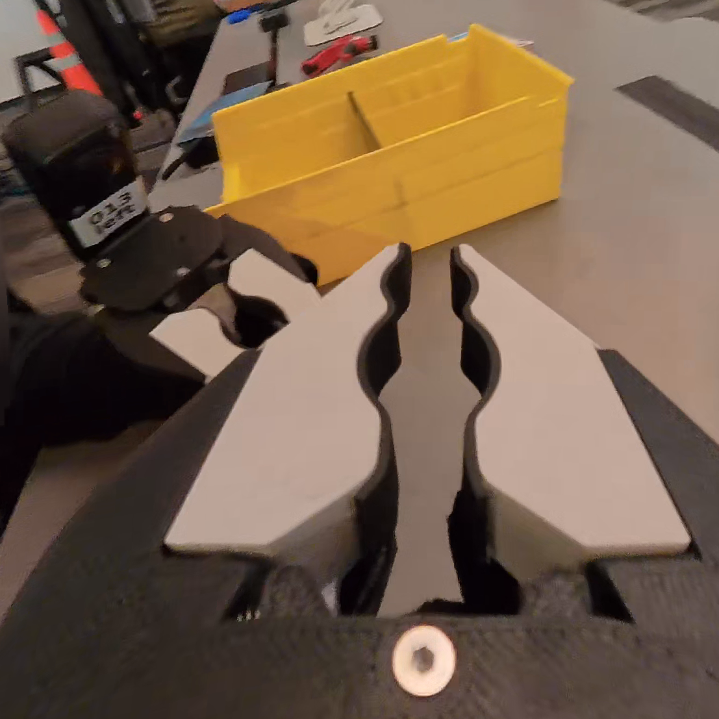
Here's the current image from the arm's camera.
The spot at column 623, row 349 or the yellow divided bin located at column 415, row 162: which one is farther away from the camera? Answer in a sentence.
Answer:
Of the spot at column 623, row 349 and the yellow divided bin located at column 415, row 162, the one farther from the camera is the yellow divided bin located at column 415, row 162.
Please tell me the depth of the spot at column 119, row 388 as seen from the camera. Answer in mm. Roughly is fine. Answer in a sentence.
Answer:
Looking through the camera, the spot at column 119, row 388 is about 378 millimetres away.
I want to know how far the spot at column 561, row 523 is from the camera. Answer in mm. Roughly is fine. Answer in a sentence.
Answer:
Looking through the camera, the spot at column 561, row 523 is about 66 millimetres away.
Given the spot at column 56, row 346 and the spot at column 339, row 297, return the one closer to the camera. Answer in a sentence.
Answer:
The spot at column 56, row 346 and the spot at column 339, row 297 differ in depth, and the closer of them is the spot at column 339, row 297.
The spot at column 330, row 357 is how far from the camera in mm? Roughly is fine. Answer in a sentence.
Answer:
Relative to the camera, the spot at column 330, row 357 sits at a depth of 94 millimetres.
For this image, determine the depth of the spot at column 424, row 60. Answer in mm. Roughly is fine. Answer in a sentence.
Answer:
The camera is separated from the spot at column 424, row 60 by 499 millimetres.
